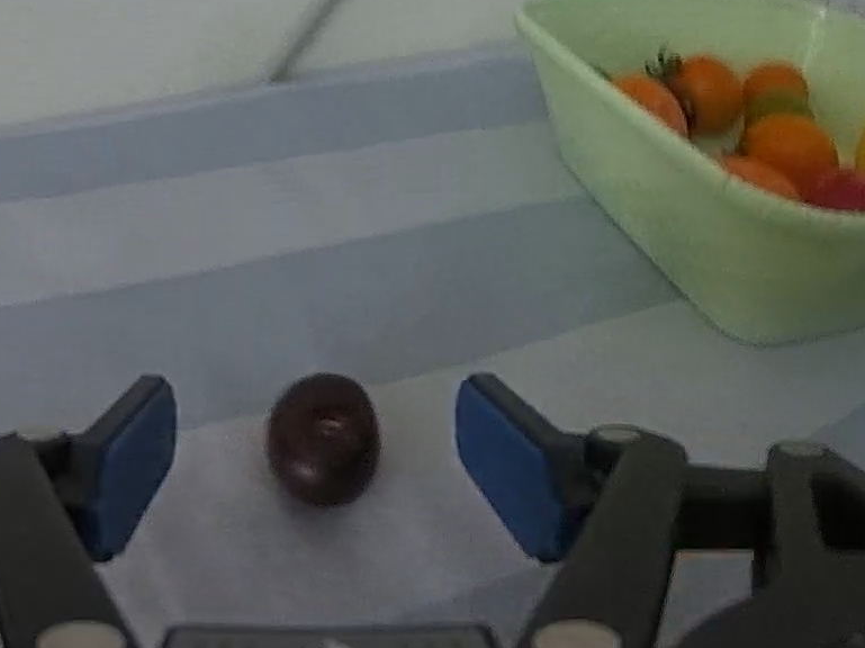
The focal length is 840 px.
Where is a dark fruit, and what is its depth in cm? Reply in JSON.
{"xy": [322, 444], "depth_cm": 15.7}
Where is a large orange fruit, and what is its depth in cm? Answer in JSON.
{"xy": [785, 140], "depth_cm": 25.2}
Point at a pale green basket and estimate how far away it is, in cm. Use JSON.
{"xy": [778, 271], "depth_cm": 18.6}
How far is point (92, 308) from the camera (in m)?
0.22
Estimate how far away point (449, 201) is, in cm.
27.2
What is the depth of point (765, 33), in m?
0.32
